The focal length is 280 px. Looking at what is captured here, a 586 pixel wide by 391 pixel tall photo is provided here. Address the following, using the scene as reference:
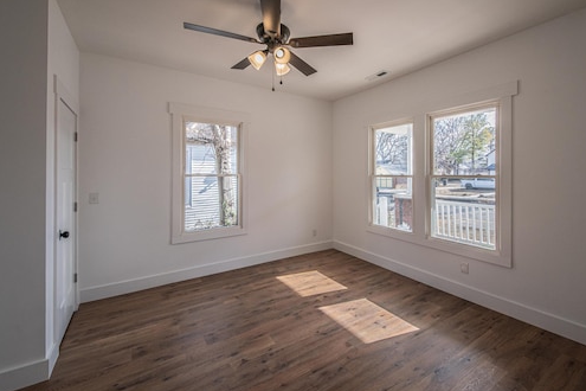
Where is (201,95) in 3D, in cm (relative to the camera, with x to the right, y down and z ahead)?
(-119, -136, 391)

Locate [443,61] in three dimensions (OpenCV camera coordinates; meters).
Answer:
(1.80, -1.59, 3.16)

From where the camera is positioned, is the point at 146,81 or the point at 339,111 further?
the point at 339,111

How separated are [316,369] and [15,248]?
2236 millimetres

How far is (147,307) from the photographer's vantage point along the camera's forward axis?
3158mm

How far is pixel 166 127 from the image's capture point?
12.2 ft

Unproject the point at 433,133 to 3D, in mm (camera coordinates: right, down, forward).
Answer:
(1810, -792, 3405)

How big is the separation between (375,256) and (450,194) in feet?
4.99

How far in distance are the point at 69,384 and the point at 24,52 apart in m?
2.28

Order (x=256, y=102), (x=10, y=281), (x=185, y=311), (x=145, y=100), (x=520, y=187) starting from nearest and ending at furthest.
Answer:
(x=10, y=281) < (x=520, y=187) < (x=185, y=311) < (x=145, y=100) < (x=256, y=102)

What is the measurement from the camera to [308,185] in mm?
4933

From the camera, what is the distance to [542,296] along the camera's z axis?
7.77 ft

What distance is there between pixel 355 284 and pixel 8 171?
3.33m

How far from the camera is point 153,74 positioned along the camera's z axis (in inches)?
142

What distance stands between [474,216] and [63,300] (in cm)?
418

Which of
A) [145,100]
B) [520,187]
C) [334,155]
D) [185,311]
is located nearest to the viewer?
[520,187]

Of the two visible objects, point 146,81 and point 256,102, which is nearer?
point 146,81

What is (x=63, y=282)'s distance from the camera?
107 inches

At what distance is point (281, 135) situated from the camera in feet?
15.1

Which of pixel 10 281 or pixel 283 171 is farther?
pixel 283 171

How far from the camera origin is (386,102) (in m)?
3.97

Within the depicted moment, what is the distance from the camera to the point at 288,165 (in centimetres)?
470

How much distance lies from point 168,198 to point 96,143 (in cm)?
96
